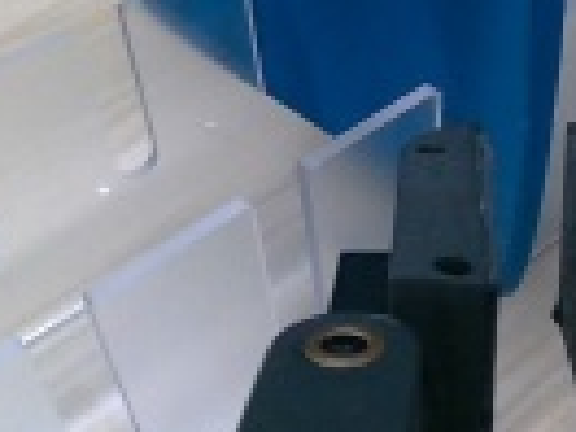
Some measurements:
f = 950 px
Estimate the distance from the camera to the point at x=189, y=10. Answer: About 0.205 meters.
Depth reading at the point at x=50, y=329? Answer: About 0.144 meters.
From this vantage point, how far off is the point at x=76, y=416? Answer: About 0.156 meters.
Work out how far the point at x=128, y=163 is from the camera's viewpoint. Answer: About 0.218 meters.
